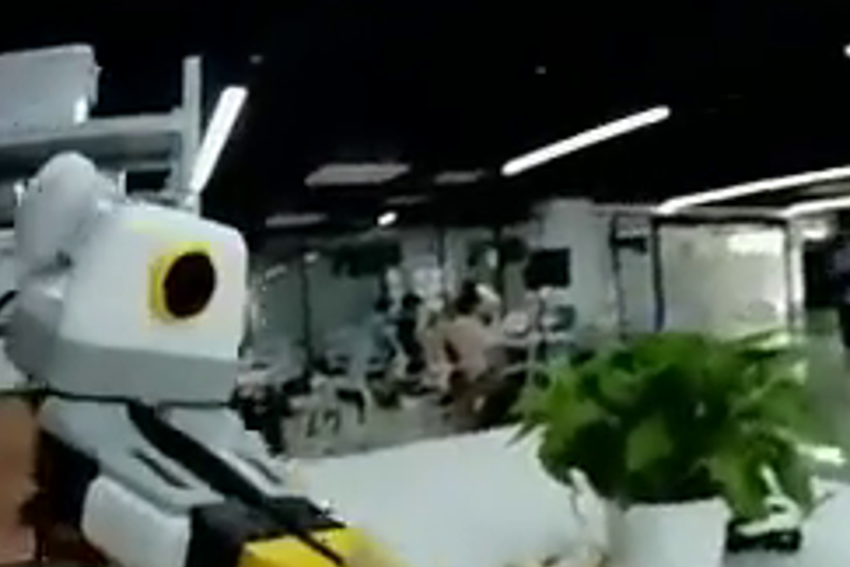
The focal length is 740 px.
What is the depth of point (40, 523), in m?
0.232
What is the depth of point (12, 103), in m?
2.034
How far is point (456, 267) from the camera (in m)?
5.994
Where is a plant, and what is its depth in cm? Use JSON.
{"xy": [673, 418], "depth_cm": 77.9}
